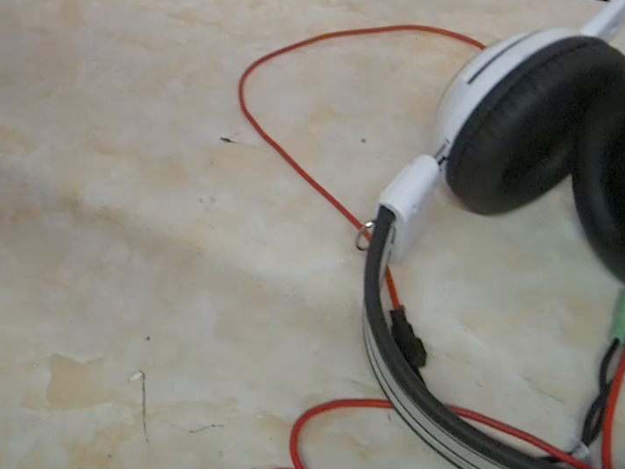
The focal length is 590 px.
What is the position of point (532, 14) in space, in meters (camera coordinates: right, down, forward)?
(0.175, -0.173, 0.544)

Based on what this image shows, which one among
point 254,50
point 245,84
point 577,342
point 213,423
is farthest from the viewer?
point 254,50

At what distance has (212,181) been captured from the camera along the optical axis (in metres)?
0.385

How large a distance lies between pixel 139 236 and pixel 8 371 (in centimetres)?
10.6

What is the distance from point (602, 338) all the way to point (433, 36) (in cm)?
27.3

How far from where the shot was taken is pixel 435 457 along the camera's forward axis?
11.18 inches

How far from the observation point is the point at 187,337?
30.7cm

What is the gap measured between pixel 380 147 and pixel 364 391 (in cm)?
17.5

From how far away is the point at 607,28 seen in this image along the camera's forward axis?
34.5cm

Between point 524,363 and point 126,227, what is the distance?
0.226 m

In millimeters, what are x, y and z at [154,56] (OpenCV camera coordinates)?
(-135, -140, 474)

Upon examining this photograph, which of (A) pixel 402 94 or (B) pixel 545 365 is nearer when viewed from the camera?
(B) pixel 545 365

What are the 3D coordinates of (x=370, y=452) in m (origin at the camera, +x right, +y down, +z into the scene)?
(0.022, 0.091, 0.281)

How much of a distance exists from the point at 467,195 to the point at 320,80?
0.537 feet

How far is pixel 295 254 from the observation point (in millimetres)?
351

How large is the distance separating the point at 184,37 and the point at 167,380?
309mm

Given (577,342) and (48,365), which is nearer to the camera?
(48,365)

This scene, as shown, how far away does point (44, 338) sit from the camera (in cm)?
29.7

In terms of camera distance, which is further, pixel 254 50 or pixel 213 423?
pixel 254 50

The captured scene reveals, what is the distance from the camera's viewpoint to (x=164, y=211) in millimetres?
364

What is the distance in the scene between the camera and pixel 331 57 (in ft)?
1.599

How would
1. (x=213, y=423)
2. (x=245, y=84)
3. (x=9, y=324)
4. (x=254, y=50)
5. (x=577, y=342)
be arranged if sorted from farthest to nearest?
(x=254, y=50), (x=245, y=84), (x=577, y=342), (x=9, y=324), (x=213, y=423)

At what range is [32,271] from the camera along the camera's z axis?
1.064ft
